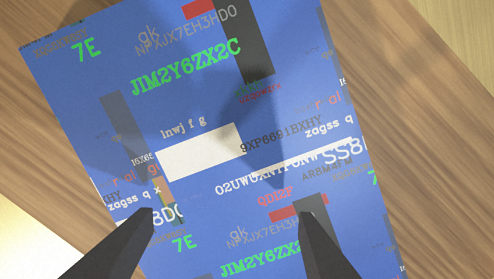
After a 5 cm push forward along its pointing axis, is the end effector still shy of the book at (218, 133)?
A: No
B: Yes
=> A: No
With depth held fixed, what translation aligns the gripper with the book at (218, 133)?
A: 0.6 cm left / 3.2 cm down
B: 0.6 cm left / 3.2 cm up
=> B: 0.6 cm left / 3.2 cm up
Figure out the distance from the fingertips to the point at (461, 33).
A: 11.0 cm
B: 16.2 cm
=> B: 16.2 cm
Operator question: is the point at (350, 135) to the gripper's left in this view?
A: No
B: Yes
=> A: No
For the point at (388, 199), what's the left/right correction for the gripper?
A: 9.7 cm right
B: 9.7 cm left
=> A: 9.7 cm right
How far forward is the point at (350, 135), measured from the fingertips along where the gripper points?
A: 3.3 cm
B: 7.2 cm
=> A: 3.3 cm
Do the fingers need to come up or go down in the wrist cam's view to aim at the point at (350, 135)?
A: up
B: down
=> A: up
